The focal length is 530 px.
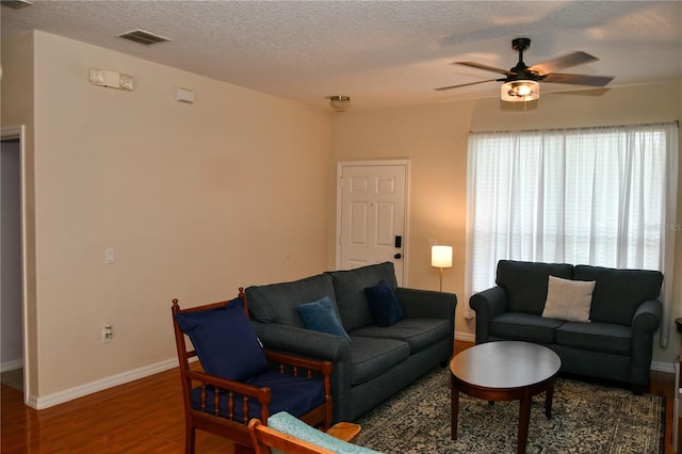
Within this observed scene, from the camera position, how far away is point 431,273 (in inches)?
249

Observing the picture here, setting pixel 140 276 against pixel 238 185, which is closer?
pixel 140 276

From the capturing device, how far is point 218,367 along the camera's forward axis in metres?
2.93

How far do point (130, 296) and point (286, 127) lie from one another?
2720 mm

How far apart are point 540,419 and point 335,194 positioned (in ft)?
13.2

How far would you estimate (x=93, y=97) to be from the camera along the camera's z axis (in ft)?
13.8

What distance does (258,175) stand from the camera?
5855mm

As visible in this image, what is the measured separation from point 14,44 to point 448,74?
3545 millimetres

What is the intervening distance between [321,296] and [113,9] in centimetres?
246

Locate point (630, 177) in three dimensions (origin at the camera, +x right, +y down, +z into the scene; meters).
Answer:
(2.80, -0.48, 5.12)

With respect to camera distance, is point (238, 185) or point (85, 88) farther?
point (238, 185)

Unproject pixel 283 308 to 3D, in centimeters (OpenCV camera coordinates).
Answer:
(-41, 58, 377)

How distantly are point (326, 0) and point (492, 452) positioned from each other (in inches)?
115

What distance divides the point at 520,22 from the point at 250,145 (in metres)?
3.15

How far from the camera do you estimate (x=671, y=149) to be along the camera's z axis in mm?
4945

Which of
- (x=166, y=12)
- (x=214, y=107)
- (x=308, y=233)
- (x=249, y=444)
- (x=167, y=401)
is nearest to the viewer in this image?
(x=249, y=444)

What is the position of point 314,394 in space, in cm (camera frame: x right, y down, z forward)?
(-15, 96, 304)

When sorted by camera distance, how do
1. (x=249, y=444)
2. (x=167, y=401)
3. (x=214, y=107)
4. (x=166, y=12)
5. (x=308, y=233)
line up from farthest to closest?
(x=308, y=233), (x=214, y=107), (x=167, y=401), (x=166, y=12), (x=249, y=444)

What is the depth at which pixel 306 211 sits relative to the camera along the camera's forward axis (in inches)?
262

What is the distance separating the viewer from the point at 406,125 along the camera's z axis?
6430mm

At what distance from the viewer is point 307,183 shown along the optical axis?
665cm

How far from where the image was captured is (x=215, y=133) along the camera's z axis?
5.29m
